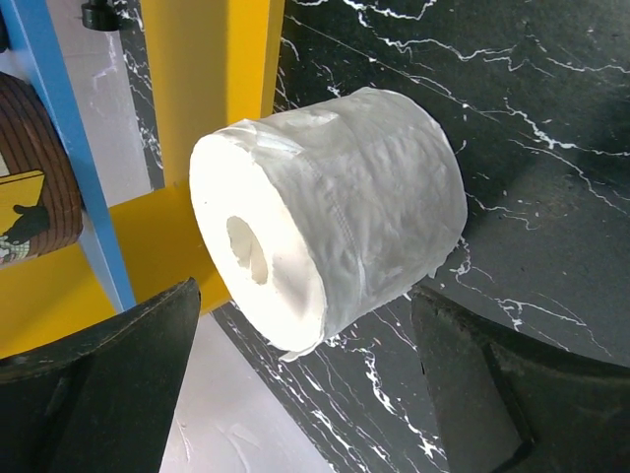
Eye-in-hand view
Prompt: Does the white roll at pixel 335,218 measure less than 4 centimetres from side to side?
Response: No.

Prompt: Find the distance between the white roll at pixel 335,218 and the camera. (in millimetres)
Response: Around 147 millimetres.

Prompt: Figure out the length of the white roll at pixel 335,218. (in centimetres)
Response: Around 14.1 centimetres.

